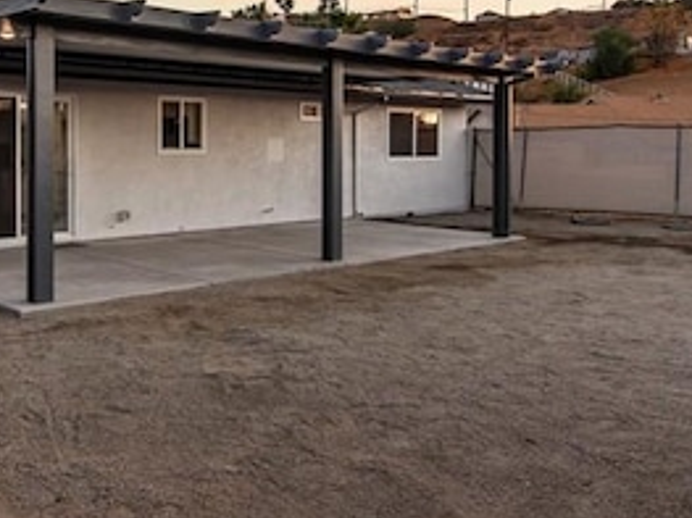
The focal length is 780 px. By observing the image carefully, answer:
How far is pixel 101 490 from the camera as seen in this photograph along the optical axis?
3314 mm

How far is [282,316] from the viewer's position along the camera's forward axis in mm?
6686

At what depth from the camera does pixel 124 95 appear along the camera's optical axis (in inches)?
427

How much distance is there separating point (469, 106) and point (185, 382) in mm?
13292

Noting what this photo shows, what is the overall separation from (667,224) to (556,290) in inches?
284

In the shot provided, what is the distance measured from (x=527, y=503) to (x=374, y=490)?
1.98ft

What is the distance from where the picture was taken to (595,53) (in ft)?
161

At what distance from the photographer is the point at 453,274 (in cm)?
904

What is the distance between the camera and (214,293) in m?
7.57

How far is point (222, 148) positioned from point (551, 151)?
758 cm

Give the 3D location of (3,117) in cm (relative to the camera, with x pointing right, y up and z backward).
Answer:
(-448, 185, -962)

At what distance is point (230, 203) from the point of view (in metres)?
12.6

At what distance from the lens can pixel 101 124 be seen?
10.6 meters

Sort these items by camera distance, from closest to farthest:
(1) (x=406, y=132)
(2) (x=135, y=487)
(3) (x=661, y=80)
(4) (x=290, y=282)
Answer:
(2) (x=135, y=487) < (4) (x=290, y=282) < (1) (x=406, y=132) < (3) (x=661, y=80)

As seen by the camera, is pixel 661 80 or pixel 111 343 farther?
pixel 661 80

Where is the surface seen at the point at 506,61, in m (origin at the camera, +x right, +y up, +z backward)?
(2.30, 2.92, -11.51)

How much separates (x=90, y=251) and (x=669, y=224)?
32.9ft

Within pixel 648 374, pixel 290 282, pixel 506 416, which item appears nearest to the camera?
pixel 506 416

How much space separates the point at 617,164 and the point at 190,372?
1280 centimetres

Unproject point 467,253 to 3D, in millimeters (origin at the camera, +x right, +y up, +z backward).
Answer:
(1564, 121, -10790)

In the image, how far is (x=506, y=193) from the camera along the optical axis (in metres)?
12.1

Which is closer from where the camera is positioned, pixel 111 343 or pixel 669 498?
pixel 669 498

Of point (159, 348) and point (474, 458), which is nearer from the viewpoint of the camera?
point (474, 458)
